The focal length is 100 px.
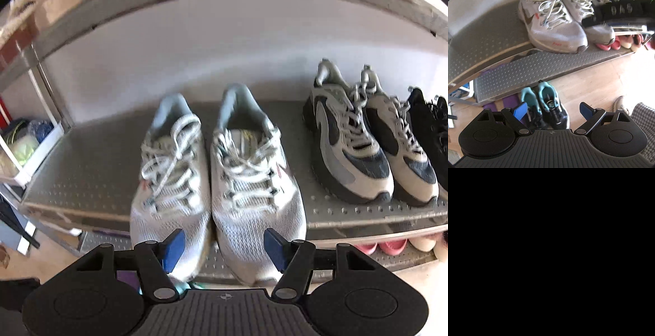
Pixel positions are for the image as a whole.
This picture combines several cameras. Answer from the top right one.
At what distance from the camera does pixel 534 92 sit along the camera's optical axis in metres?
0.41

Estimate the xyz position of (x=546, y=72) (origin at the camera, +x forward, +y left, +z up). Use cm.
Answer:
(45.8, 3.1, 4.5)

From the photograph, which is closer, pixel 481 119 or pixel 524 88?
pixel 481 119

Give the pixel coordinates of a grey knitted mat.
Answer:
(644, 124)

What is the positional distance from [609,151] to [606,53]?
23.25 inches

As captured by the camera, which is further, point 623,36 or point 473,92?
point 623,36

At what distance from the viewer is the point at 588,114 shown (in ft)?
0.35

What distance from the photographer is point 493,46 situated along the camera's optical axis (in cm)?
19.7

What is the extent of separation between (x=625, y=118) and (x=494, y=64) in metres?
0.24

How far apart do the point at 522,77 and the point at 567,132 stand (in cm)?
42.3

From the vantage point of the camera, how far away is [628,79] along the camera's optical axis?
514mm

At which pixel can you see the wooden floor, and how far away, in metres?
[594, 89], 0.490 metres

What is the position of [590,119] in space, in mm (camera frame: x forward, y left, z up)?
(75, -33, -33)

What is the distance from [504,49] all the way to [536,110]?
25.3 centimetres

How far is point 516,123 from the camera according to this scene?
7.0cm

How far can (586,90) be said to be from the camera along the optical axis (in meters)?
0.49

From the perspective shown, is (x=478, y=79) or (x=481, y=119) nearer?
(x=481, y=119)

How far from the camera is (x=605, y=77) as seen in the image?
1.686 feet

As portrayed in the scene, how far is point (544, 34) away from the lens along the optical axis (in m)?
0.14
